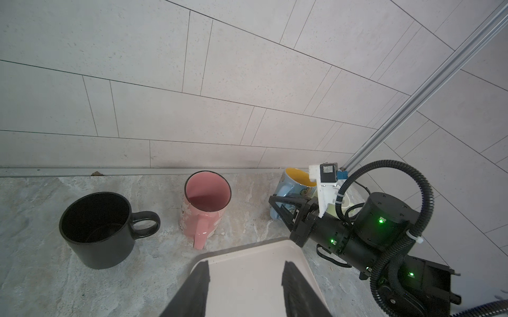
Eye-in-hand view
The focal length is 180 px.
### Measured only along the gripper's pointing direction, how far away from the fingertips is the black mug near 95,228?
6.6in.

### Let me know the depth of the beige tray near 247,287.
13.5in.

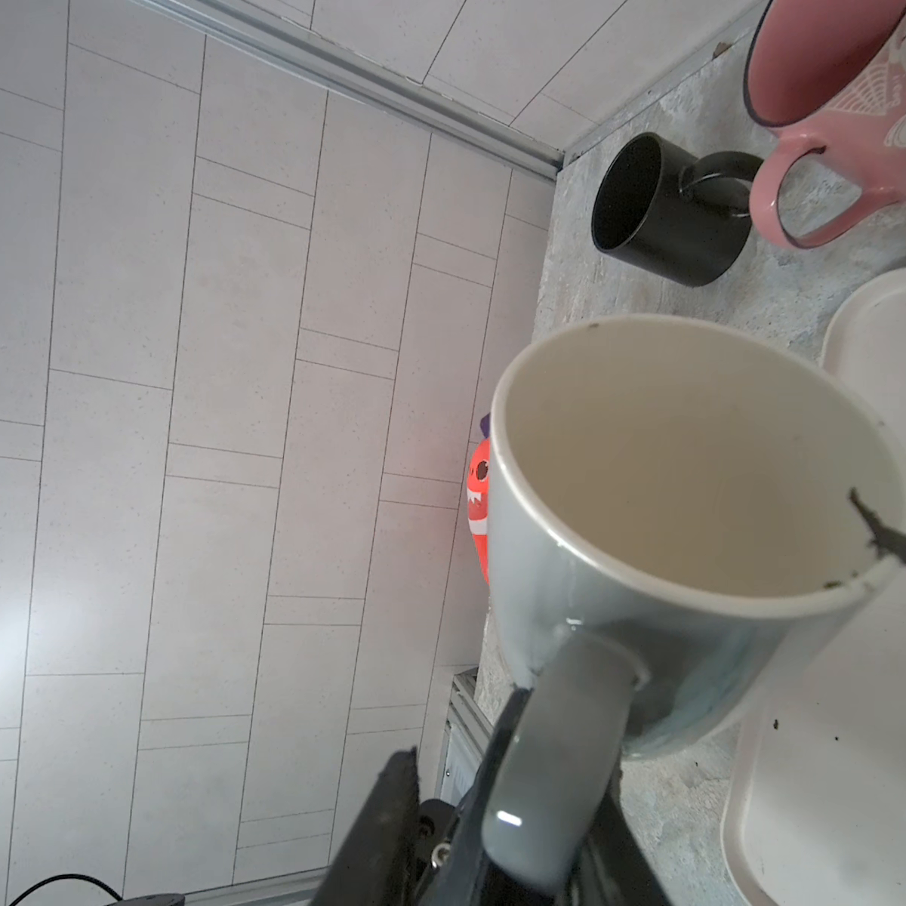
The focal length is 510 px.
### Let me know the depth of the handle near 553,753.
2.6in.

